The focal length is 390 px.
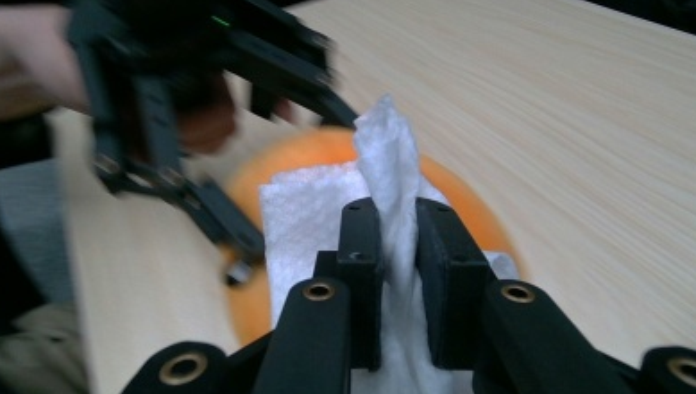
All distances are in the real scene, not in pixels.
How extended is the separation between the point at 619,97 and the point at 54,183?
1.535 meters

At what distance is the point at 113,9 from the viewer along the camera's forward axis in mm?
158

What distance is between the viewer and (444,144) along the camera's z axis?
0.311 metres

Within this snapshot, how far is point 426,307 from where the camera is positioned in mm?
83

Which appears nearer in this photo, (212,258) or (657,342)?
(657,342)

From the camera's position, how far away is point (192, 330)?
0.219 meters

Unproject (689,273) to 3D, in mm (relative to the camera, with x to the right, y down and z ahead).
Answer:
(196, 44, 217)

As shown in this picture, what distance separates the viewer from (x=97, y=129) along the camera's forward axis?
0.486 ft

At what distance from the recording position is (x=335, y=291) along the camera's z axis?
6.7cm

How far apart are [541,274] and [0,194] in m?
1.631

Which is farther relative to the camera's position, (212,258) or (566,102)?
(566,102)

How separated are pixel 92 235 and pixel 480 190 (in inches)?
10.80

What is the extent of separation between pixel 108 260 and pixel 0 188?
4.714 feet

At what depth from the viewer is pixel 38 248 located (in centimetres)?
110.5

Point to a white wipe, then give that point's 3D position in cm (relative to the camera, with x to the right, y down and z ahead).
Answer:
[392, 176], at (1.2, -0.6, 10.8)

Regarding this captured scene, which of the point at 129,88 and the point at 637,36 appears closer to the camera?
the point at 129,88

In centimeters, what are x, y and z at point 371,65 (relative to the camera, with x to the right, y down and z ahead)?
(2.5, -13.7, 40.7)

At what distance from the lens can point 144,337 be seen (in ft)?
0.714
